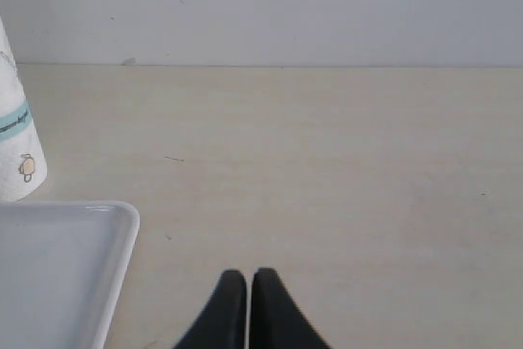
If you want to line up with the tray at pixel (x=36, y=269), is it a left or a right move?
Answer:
left
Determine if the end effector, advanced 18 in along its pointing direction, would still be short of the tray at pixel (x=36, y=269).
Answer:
no
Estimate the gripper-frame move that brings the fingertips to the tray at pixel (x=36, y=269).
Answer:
left 6.3 in / down 4.6 in / forward 8.3 in
